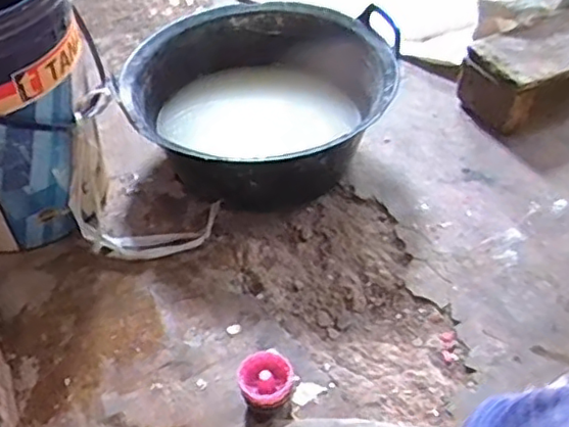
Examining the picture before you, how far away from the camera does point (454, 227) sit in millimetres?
1026

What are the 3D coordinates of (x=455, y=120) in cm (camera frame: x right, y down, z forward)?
(31.4, -17.1, 122.4)

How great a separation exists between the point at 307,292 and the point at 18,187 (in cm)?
43.9

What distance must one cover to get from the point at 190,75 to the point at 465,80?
0.517m

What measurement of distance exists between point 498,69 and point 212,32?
517 mm

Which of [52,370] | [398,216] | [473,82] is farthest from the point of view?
[473,82]

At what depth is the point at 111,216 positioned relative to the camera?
1060 mm

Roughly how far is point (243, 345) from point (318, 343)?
0.337ft

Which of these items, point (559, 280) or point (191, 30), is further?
point (191, 30)

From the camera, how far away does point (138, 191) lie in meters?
1.076

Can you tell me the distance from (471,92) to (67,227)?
0.755 m

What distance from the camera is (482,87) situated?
1197 millimetres

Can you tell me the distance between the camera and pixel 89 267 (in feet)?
3.137

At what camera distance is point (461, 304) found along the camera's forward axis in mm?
920

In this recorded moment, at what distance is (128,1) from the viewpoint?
1.632m

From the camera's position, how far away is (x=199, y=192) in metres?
1.056

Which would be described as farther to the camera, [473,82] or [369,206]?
[473,82]

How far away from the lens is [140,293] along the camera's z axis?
3.052 feet

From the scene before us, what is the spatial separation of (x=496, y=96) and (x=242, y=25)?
47.6 centimetres

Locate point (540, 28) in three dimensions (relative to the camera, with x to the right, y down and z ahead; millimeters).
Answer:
(475, -343, 1250)

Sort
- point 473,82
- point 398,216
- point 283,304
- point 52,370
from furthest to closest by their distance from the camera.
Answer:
point 473,82 > point 398,216 > point 283,304 > point 52,370

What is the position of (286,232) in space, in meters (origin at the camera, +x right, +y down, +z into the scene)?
(0.003, 0.031, 1.034)

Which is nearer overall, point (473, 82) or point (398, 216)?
point (398, 216)
